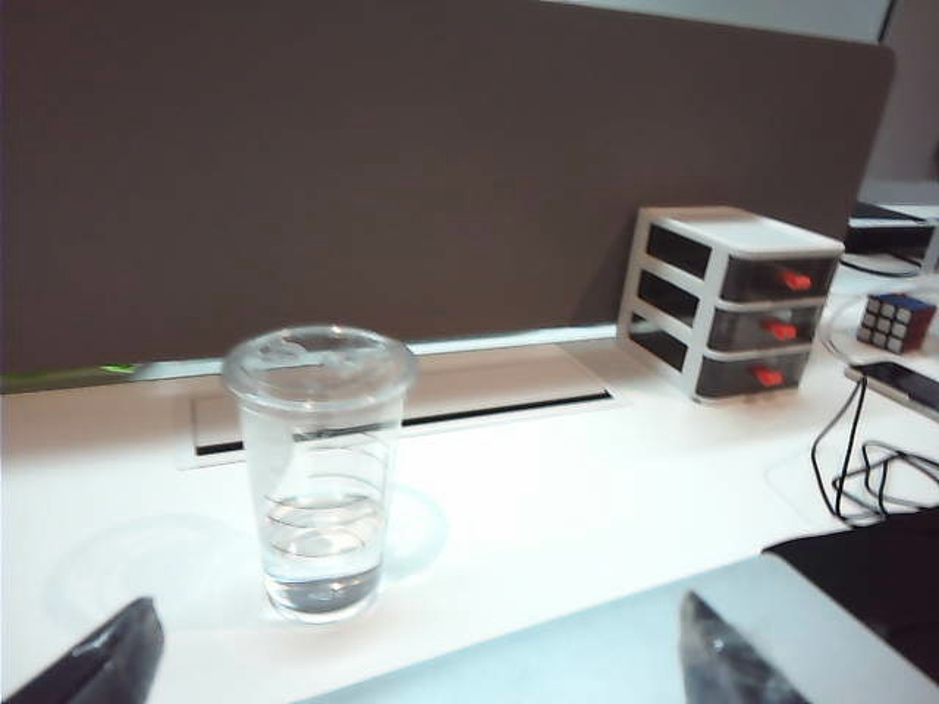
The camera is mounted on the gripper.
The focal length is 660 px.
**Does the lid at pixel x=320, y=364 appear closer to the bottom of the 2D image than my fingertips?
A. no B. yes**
A.

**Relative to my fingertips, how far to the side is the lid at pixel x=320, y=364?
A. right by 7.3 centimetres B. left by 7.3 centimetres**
B.

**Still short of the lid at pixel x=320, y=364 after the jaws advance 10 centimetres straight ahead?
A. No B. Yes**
B.

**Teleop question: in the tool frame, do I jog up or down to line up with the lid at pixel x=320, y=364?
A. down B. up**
A.

